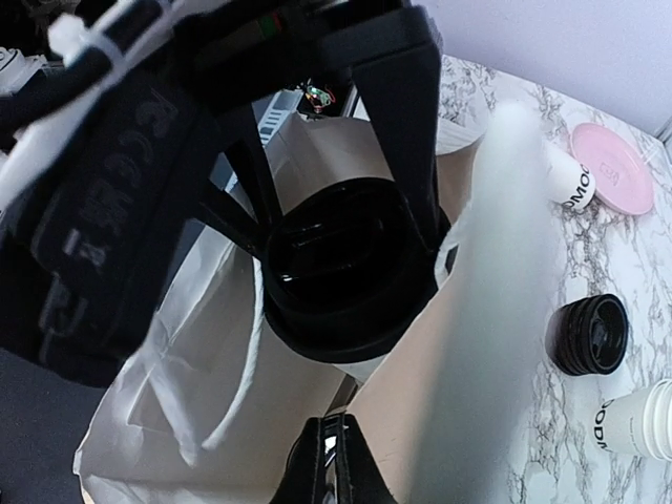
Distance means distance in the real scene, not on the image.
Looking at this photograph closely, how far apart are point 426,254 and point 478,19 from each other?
0.690 metres

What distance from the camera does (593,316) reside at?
314mm

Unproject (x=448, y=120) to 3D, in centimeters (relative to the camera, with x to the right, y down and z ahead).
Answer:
(19.5, -20.8, 53.6)

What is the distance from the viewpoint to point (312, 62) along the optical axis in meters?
0.077

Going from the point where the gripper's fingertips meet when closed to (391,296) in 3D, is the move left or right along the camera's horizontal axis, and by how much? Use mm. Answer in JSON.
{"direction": "right", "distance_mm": 19}

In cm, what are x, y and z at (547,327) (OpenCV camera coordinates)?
(27.4, 9.7, 38.7)

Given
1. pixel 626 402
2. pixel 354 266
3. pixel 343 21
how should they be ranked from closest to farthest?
pixel 343 21, pixel 354 266, pixel 626 402

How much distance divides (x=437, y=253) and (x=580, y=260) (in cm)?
44.5

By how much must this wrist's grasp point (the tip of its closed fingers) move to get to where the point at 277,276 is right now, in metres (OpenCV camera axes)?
(-0.020, -0.041, 0.046)

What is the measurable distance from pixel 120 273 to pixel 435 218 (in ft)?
0.312

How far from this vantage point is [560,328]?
349 millimetres

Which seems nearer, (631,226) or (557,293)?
(557,293)

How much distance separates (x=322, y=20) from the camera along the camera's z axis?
0.242 feet

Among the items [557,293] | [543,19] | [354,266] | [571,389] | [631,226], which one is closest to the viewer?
[354,266]

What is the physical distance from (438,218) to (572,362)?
13.51 inches

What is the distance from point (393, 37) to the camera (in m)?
0.069

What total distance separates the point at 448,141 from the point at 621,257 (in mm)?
331

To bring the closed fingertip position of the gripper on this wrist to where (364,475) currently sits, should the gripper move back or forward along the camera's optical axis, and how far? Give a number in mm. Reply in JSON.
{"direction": "back", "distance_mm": 29}

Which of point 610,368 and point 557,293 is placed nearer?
point 610,368

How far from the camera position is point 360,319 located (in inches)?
4.59

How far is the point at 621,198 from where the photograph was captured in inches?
18.57

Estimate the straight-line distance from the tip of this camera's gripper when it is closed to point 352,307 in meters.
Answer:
0.040

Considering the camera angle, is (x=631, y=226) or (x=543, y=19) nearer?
(x=631, y=226)

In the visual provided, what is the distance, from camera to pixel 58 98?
0.107 ft

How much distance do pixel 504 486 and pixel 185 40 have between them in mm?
455

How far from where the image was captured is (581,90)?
611 mm

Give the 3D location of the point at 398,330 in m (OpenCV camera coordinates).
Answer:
(0.024, 0.027, 0.116)
